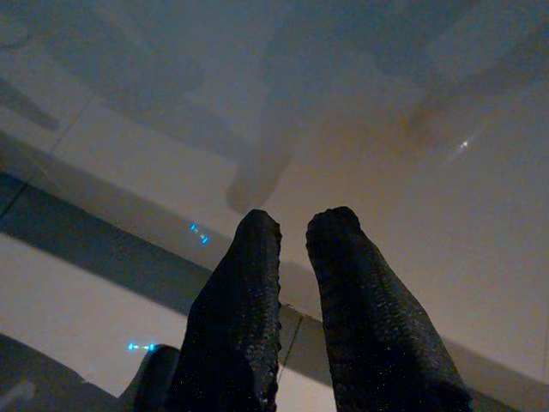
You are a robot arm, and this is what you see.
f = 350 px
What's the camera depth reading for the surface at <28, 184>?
Looks like 0.613 m.
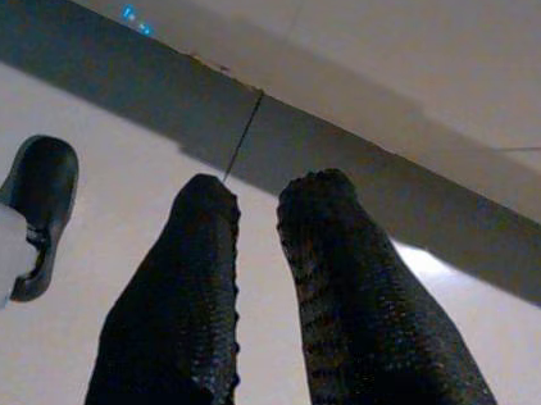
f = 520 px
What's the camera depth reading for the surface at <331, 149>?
Looks like 0.639 m.
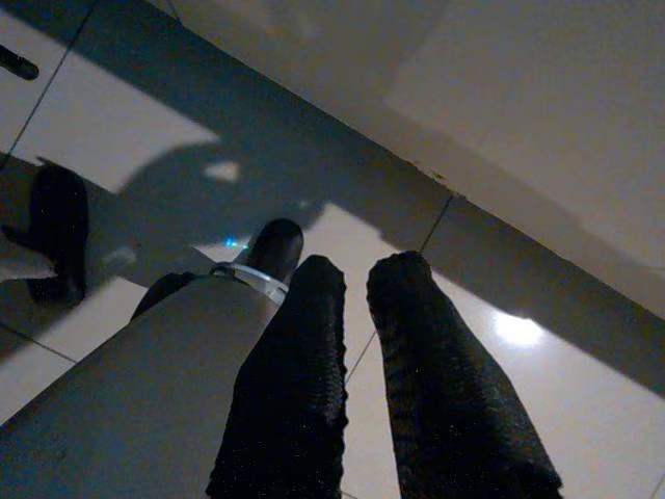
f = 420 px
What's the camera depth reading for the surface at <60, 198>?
Looks like 0.569 m.
